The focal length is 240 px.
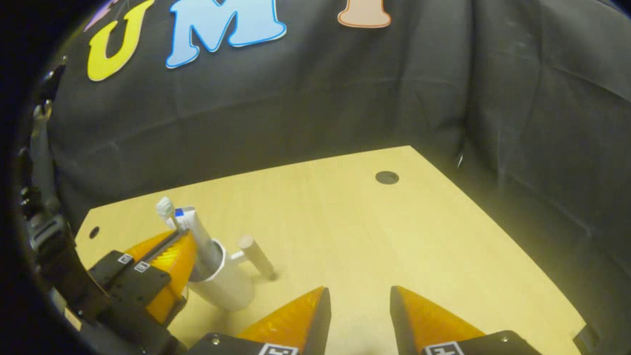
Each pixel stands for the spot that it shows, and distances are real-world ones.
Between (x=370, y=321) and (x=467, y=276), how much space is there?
168mm

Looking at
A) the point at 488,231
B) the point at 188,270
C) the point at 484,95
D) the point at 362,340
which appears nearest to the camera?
the point at 188,270

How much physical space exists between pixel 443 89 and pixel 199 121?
2.429ft

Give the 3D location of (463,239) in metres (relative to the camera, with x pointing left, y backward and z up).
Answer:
(-0.254, -0.329, -0.123)

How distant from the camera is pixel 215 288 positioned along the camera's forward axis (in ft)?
0.781

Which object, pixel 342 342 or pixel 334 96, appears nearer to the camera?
pixel 342 342

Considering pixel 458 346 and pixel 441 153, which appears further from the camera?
pixel 441 153

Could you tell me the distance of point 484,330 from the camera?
177 mm

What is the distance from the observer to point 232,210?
47.8cm

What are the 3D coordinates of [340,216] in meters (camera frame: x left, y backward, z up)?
(-0.047, -0.432, -0.084)

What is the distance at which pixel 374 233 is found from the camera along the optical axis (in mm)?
384

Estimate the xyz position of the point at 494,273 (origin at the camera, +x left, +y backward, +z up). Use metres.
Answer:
(-0.274, -0.252, -0.172)

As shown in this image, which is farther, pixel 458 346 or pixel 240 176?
pixel 240 176

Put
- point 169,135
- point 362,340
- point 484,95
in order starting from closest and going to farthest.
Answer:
point 362,340 < point 484,95 < point 169,135

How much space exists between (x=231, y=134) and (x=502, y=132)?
744mm

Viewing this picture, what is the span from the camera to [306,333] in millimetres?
85

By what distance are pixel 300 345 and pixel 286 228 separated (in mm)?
348

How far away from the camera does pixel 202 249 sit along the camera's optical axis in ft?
0.805

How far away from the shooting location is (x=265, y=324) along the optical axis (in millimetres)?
94

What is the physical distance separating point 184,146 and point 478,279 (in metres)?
0.802

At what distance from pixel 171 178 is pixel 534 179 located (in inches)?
40.57

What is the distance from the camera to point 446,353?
5.0 cm

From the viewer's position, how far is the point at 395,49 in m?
0.564
